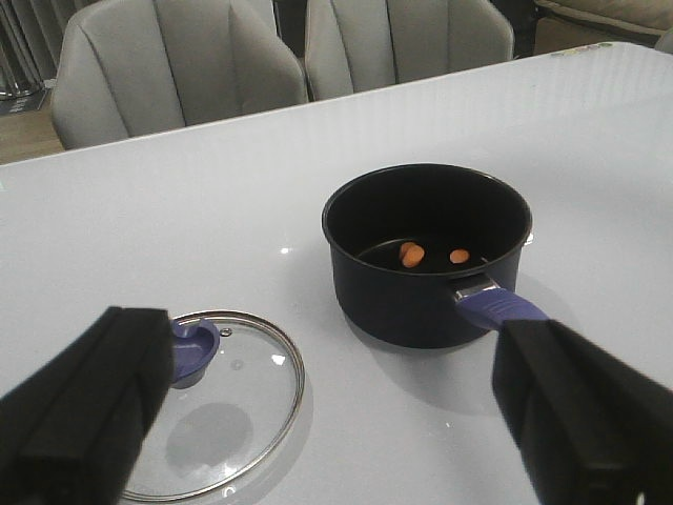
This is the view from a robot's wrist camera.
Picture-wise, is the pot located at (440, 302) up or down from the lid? up
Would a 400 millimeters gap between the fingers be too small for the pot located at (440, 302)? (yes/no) no
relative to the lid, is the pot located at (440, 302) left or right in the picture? right
